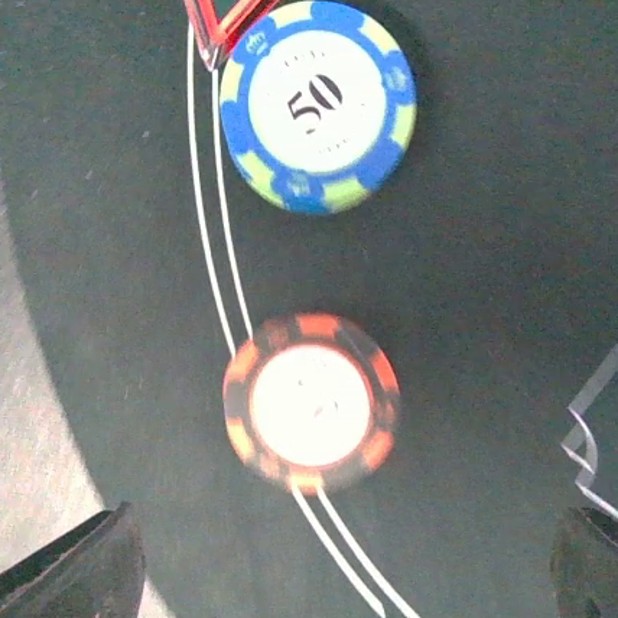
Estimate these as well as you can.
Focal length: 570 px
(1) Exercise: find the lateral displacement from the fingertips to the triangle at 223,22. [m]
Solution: 0.027m to the left.
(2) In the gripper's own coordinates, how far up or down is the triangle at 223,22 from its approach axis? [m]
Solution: 0.081m up.
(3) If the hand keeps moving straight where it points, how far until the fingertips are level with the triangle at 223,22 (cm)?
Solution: 6.6cm.
